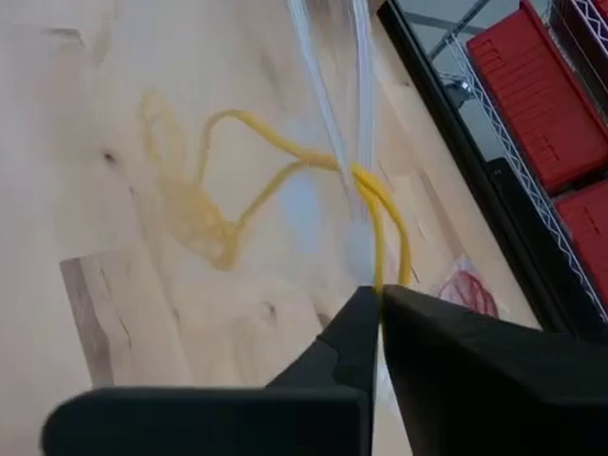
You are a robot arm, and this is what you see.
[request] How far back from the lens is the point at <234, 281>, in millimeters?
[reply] Roughly 259 mm
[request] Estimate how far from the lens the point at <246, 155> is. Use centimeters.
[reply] Roughly 30.3 cm
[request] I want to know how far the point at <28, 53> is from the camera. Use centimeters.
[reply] Roughly 26.1 cm
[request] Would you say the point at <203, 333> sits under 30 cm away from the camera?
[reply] Yes
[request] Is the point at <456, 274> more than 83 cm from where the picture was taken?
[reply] No
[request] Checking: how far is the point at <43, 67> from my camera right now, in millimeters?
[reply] Roughly 261 mm
